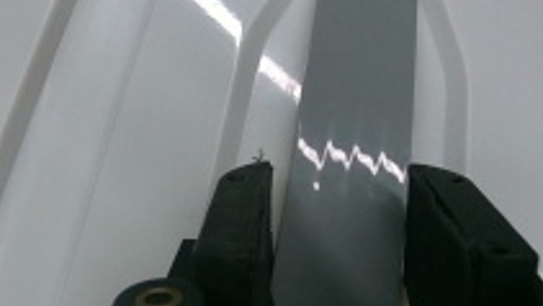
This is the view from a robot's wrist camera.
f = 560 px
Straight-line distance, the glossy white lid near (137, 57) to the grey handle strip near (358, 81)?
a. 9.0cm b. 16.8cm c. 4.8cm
c.
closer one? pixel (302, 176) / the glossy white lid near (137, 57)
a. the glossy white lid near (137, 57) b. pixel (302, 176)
b.
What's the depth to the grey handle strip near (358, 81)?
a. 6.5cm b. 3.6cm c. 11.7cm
c.
